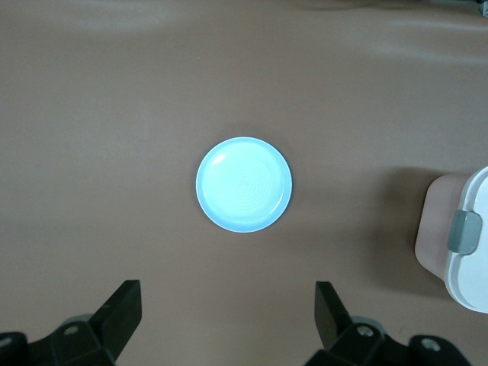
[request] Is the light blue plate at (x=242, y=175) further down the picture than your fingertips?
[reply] No.
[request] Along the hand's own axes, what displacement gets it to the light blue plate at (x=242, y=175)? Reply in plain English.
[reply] To touch the light blue plate, the robot must shift its gripper 0.2 cm to the right, 4.6 cm up and 42.6 cm forward.
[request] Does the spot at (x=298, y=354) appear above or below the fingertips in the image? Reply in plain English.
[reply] In the image, the spot at (x=298, y=354) is below the fingertips.
